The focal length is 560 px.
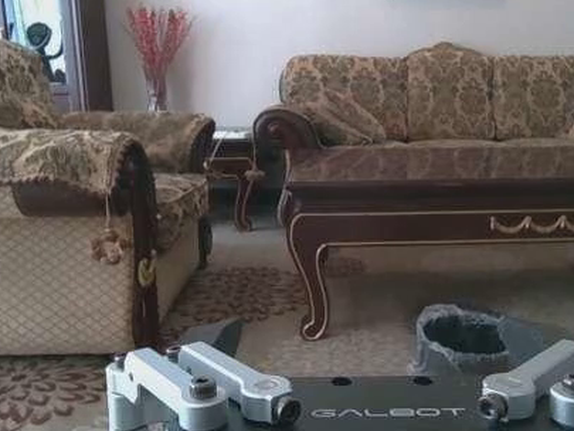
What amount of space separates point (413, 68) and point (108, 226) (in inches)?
95.86

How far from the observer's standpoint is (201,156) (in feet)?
7.505

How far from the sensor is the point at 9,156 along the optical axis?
1.349 metres

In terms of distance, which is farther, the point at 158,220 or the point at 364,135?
the point at 364,135

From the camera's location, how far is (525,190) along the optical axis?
157.5 centimetres

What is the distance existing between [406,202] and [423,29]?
2.249 meters

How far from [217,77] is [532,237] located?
8.234 feet

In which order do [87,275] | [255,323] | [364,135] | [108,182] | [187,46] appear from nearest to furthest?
1. [108,182]
2. [87,275]
3. [255,323]
4. [364,135]
5. [187,46]

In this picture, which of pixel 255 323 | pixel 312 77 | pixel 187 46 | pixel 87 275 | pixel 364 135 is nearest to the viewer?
pixel 87 275

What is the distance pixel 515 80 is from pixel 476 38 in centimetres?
43.8

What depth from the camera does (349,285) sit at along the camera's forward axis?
7.141 ft

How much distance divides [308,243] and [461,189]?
0.474 metres

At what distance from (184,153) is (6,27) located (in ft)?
5.867

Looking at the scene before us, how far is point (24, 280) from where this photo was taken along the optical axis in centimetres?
154.1

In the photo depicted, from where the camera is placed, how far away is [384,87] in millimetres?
3272

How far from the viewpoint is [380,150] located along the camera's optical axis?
2.250 m

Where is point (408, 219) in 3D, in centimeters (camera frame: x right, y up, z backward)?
(36.1, -1.0, -162.4)

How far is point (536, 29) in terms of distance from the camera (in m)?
3.414

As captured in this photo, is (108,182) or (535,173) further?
(535,173)

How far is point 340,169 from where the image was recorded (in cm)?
179.7

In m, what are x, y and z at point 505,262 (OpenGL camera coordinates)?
(0.953, -0.207, -2.361)

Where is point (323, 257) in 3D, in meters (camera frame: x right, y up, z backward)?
(0.112, -0.124, -1.672)
